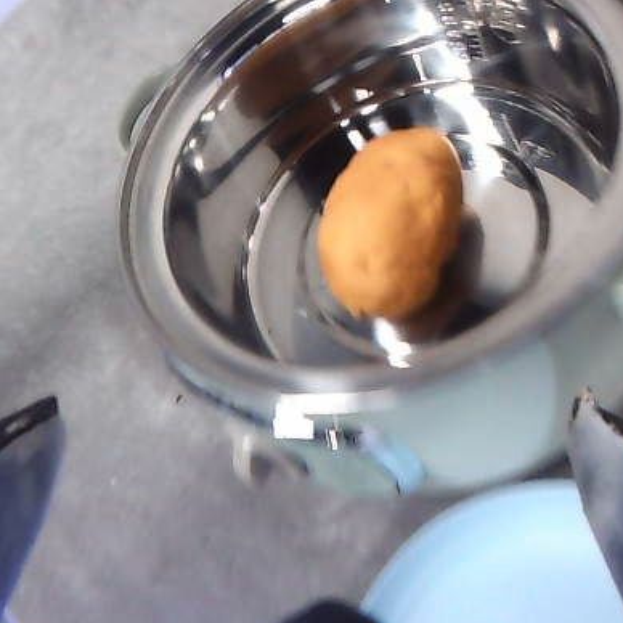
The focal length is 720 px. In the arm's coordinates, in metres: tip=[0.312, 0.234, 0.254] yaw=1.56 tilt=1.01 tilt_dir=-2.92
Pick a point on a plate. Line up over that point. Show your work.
Plate: pixel (504, 580)
Spot straight below the gripper: (495, 621)
Gap right in the picture ~ 0.007 m
Gap up in the picture ~ 0.015 m
Picture right, in the arm's axes = (cos(yaw), sin(yaw)) = (cos(1.56), sin(1.56)) = (0.011, 1.000)
Picture up, in the arm's axes = (-sin(yaw), cos(yaw)) = (-1.000, 0.011)
Move = gap right * picture right + gap up * picture up = 0.007 * (0.011, 1.000) + 0.015 * (-1.000, 0.011) = (-0.015, 0.007) m
Goal = tip + move = (0.312, 0.234) + (-0.015, 0.007) = (0.297, 0.241) m
Distance to move = sqrt((-0.015)**2 + 0.007**2) = 0.017 m
Lined up already (within 0.02 m)? 0.017 < 0.02, so yes
